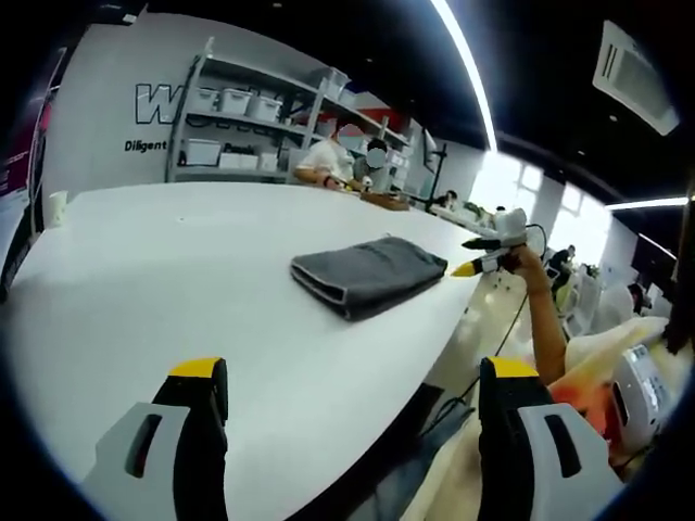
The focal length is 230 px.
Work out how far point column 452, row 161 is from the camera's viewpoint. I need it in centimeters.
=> About 558 centimeters.
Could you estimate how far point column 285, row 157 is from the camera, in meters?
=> I'd estimate 2.94 meters.
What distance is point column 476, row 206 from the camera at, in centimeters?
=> The camera is 364 centimeters from point column 476, row 206.
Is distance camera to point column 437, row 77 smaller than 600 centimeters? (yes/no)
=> yes
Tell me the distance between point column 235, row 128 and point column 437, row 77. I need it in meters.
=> About 3.23 meters apart.
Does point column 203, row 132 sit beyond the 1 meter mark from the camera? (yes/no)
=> yes
